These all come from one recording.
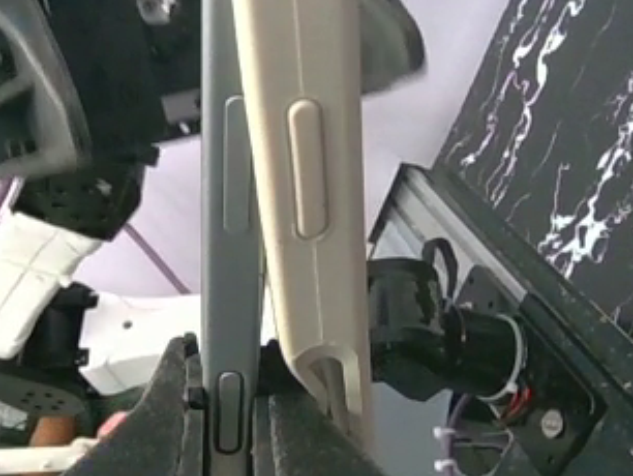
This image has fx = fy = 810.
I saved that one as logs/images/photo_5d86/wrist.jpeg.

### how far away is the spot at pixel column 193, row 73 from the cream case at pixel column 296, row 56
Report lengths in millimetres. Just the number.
208

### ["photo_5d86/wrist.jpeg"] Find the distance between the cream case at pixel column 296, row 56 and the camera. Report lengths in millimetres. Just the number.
82

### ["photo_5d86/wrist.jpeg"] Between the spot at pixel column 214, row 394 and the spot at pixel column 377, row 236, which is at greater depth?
spot at pixel column 377, row 236

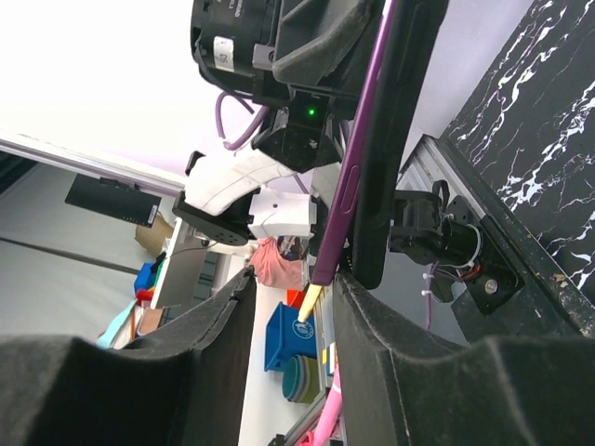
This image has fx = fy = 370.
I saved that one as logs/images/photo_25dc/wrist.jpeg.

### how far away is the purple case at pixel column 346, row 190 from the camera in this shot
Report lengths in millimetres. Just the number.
114

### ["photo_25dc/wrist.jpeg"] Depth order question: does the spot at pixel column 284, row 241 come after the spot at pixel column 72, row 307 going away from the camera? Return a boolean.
false

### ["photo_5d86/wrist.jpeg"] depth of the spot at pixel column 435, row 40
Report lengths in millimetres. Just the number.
813

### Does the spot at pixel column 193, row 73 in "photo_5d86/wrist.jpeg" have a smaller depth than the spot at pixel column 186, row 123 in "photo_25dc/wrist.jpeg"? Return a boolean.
true

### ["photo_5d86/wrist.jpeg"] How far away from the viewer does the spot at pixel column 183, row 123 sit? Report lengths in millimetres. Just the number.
281

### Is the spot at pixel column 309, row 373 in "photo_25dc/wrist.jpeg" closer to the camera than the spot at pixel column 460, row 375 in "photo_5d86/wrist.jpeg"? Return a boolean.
false

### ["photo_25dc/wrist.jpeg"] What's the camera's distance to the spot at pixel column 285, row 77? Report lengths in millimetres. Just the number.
161

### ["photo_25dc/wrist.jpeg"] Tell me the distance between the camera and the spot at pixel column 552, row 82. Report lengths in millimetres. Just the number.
475

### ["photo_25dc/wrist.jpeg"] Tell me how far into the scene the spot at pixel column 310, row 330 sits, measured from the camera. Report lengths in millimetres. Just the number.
2425

